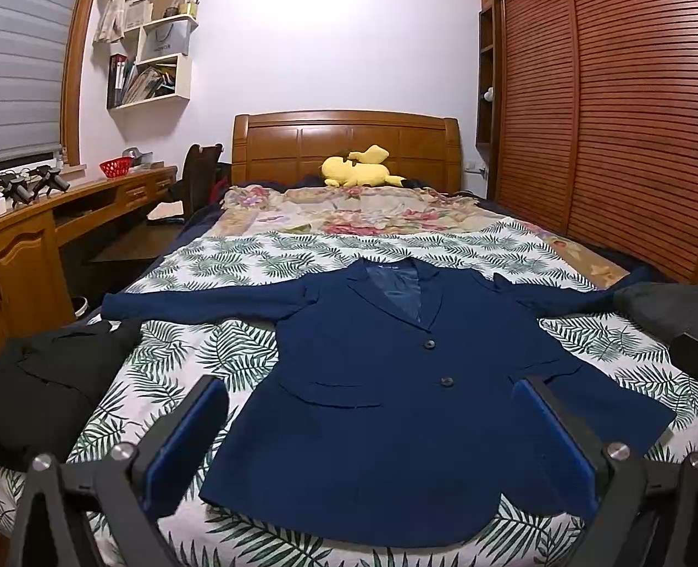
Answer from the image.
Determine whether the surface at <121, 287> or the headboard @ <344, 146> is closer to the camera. Should be the surface at <121, 287>.
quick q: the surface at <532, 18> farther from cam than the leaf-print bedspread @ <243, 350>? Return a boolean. True
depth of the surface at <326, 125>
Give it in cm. It's about 196.0 cm away.
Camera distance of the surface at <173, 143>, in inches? Looks like 76.9 in.
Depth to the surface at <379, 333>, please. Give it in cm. Looks like 56.3 cm.
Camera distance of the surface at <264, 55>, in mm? 1805 mm from the camera.
